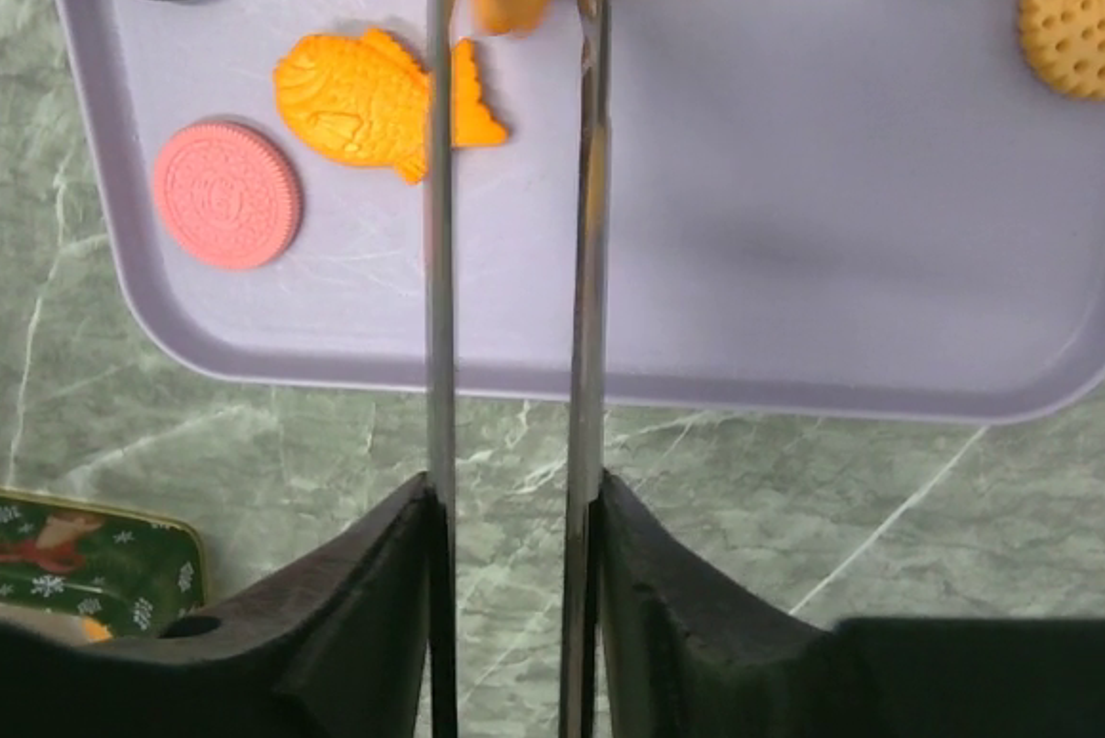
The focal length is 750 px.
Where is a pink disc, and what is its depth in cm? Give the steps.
Pixel: (227, 195)
Opposite edges: (153, 196), (301, 196)
Size in pixels = 301 - 153 = 148 px
Actual size ≈ 4.7 cm
Depth = focal length · actual size / size in pixels = 750 · 4.7 / 148 = 23.8 cm
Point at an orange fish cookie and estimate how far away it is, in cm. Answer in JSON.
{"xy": [366, 102], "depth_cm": 20.2}
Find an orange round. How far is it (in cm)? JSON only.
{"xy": [1081, 18], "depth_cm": 18.1}
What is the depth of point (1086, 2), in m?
0.180
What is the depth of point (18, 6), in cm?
21.8
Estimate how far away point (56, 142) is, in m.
0.235
